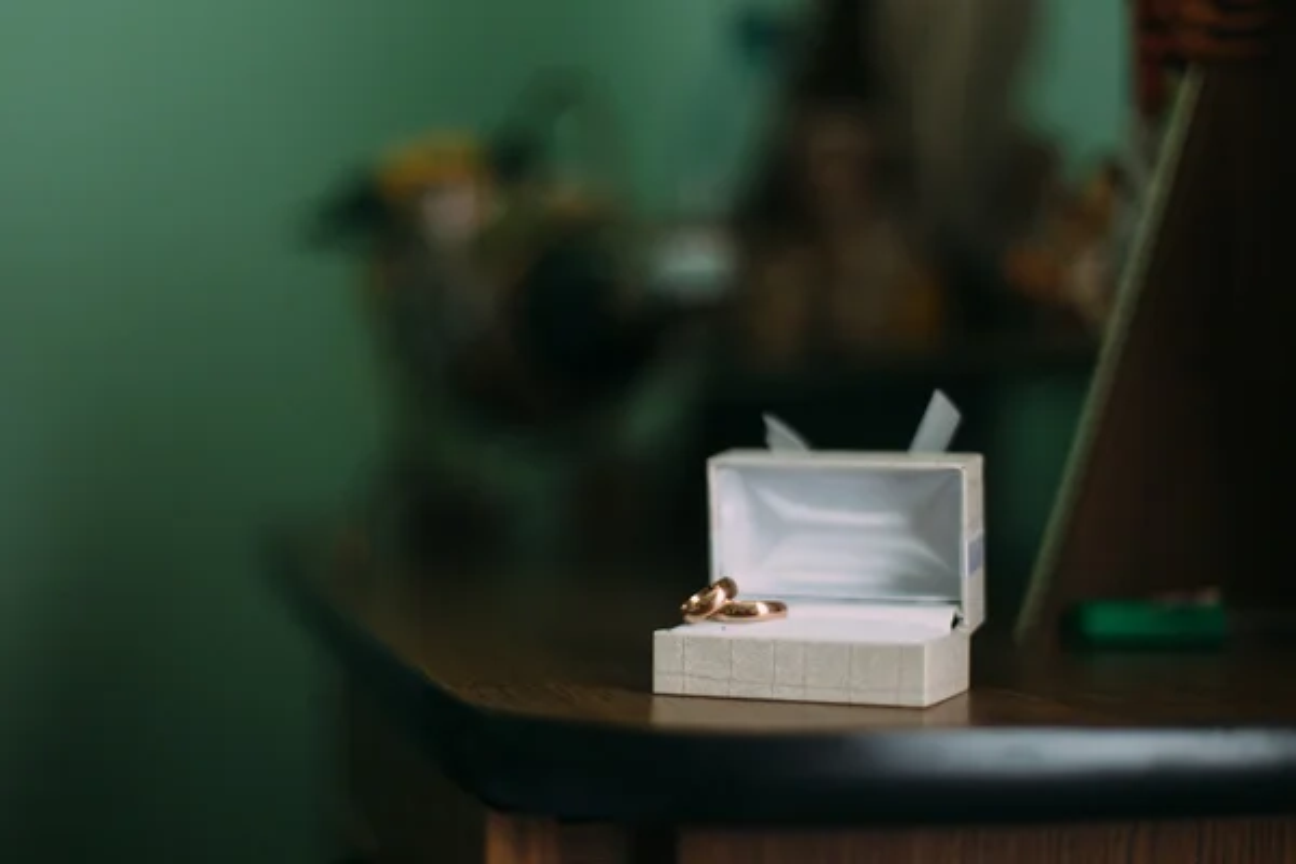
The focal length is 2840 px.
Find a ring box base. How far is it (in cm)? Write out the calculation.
Location: (808, 668)
Edges: (653, 664), (968, 672)
Size in the image = sqrt((968 - 653)**2 + (672 - 664)**2) = 315 px
True size ~ 7.5 cm
Depth = focal length * true size / size in the image = 2840 * 7.5 / 315 = 67.6 cm
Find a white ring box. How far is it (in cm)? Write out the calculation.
Location: (839, 575)
Edges: (653, 675), (981, 497)
Size in the image = sqrt((981 - 653)**2 + (675 - 497)**2) = 373 px
True size ~ 9.5 cm
Depth = focal length * true size / size in the image = 2840 * 9.5 / 373 = 72.3 cm
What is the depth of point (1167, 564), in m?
0.80
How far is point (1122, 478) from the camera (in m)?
0.80
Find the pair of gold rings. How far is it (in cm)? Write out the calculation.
Location: (729, 605)
Edges: (685, 603), (787, 610)
Size in the image = sqrt((787 - 685)**2 + (610 - 603)**2) = 102 px
True size ~ 2.5 cm
Depth = focal length * true size / size in the image = 2840 * 2.5 / 102 = 69.6 cm
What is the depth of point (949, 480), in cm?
71.4
